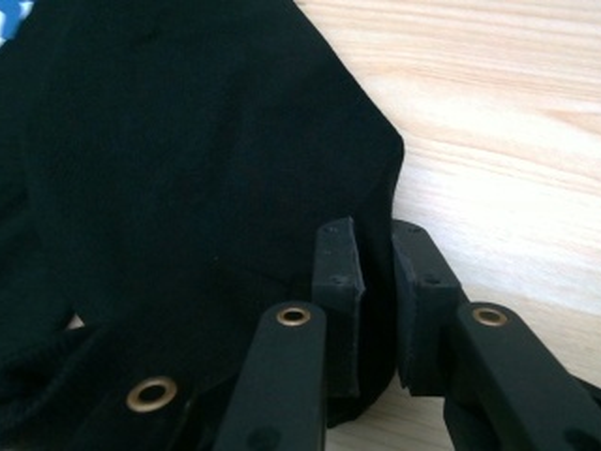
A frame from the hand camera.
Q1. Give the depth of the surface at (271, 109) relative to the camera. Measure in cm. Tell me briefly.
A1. Roughly 14.8 cm.

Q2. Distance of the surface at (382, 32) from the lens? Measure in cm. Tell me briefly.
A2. Around 16.8 cm.

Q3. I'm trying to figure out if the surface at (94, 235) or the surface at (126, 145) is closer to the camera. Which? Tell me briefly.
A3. the surface at (94, 235)

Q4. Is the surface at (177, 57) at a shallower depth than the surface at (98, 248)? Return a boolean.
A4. false

